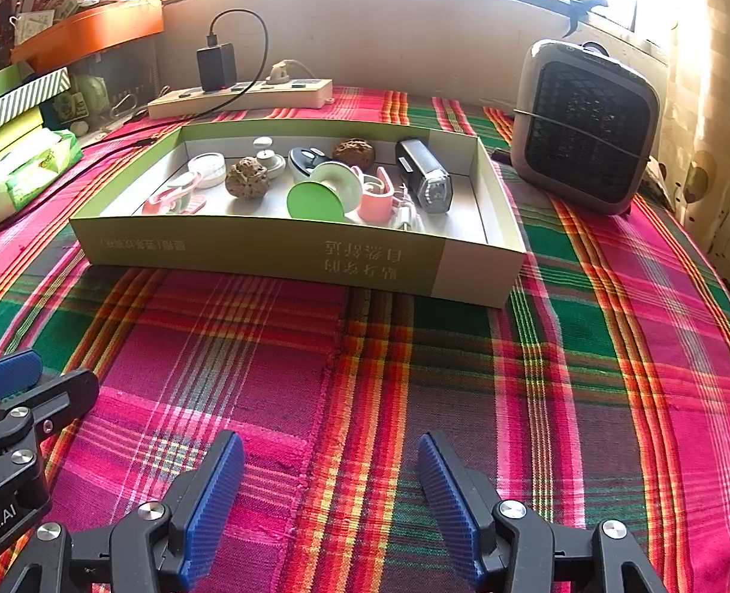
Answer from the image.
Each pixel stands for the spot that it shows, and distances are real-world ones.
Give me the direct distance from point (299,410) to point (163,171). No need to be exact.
It's about 228 millimeters.
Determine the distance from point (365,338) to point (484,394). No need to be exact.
Roughly 54 millimeters in a straight line.
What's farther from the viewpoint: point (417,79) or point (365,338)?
It's point (417,79).
